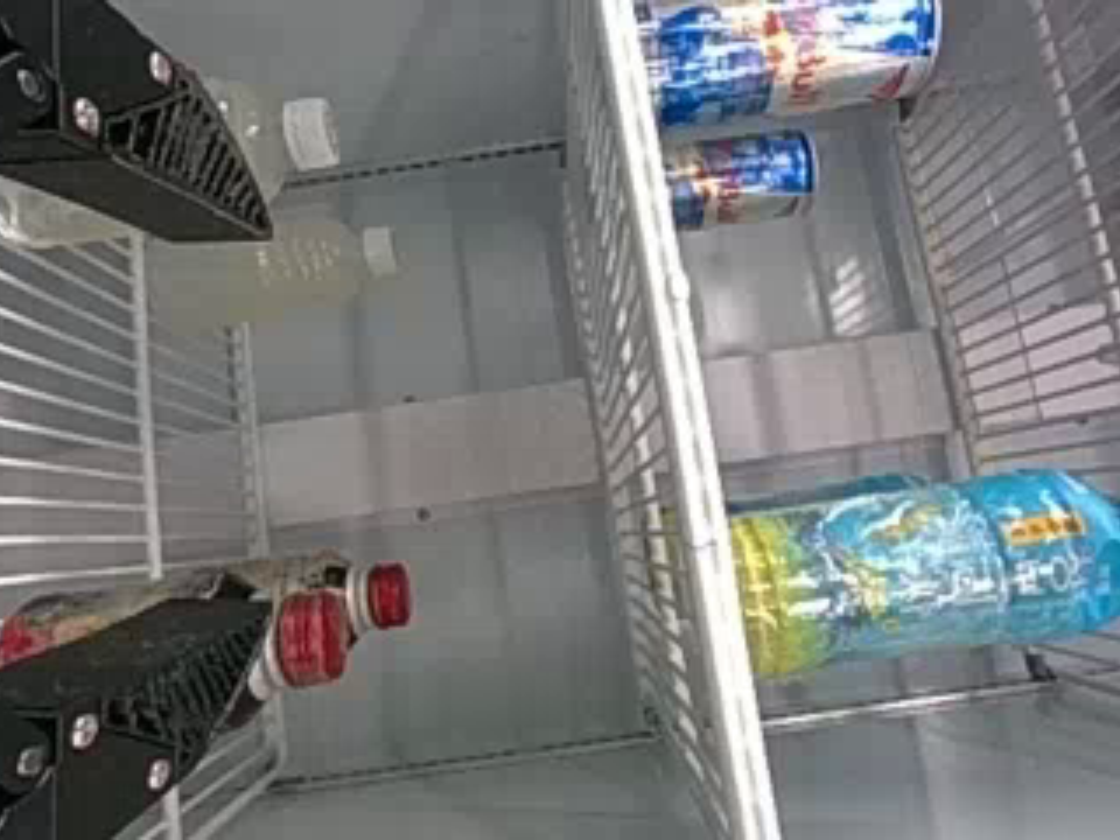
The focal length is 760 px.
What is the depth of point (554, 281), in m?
0.638
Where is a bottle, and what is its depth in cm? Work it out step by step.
Pixel: (1002, 558)
Edges: (968, 484), (991, 643)
Size in the image = sqrt((991 - 968)^2 + (643 - 484)^2) = 161 px
Physical size: about 6.2 cm
Depth = focal length * physical size / size in the image = 760 * 6.2 / 161 = 29.3 cm
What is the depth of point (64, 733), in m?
0.117
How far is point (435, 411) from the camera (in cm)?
60.9
